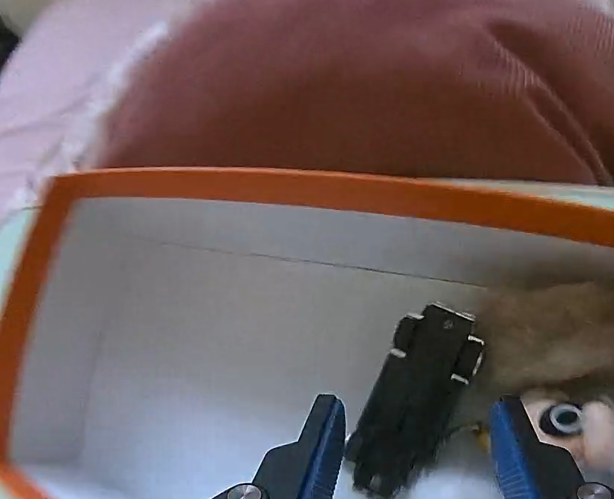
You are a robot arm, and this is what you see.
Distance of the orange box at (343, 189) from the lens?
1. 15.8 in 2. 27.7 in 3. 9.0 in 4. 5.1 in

4

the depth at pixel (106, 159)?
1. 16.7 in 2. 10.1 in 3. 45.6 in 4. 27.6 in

2

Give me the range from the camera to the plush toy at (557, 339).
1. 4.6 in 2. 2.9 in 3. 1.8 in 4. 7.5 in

1

